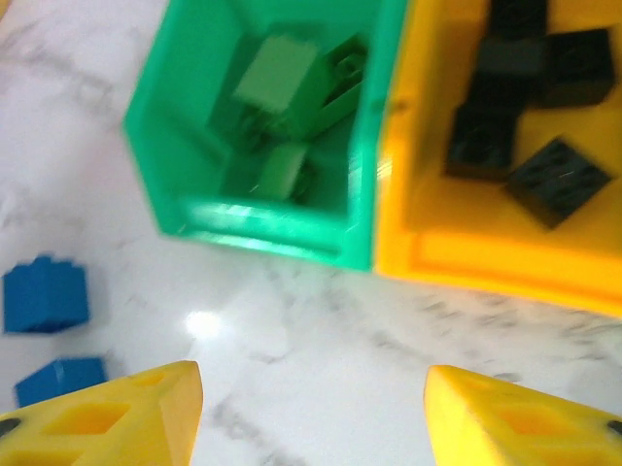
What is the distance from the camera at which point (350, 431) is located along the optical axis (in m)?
0.19

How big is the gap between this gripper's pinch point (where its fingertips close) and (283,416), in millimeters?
123

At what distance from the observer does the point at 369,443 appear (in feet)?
0.61

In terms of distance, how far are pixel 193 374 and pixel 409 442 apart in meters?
0.14

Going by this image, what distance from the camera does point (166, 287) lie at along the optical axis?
23.7 centimetres

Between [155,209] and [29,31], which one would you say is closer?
[155,209]

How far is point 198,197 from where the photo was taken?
191 millimetres

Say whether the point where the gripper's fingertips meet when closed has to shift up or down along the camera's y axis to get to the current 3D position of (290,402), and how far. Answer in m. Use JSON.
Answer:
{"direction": "down", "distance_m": 0.052}

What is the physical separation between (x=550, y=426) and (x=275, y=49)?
18.7 centimetres

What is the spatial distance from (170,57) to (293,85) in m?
0.06

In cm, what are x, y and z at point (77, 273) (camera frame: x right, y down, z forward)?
(-15.2, 2.4, 24.7)

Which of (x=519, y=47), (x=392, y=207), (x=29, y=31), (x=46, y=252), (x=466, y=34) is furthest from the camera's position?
(x=29, y=31)

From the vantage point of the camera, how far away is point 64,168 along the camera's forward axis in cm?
28.4

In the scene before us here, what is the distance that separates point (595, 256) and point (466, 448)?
11.0 cm

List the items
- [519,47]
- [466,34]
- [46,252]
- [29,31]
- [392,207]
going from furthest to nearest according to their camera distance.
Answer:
[29,31]
[46,252]
[466,34]
[519,47]
[392,207]

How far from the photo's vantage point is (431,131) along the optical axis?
0.21 metres

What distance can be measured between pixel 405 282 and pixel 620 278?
3.55 inches

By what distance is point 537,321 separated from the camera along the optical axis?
183 mm

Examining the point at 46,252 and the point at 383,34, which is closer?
the point at 383,34

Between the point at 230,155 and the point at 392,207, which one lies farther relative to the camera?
the point at 230,155

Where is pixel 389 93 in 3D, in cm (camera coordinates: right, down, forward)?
(3.0, -5.4, 14.5)

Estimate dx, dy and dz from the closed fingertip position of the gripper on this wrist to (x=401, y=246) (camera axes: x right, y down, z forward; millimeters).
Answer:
(38, -32, 70)

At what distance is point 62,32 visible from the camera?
1.068 ft

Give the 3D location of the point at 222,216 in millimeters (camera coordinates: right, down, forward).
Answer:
(-45, -10, 192)

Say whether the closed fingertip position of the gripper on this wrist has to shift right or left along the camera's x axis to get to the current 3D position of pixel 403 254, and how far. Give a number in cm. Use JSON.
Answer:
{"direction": "right", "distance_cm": 4.0}

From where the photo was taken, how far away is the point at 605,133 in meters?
0.19

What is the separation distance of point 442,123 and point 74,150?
26.2cm
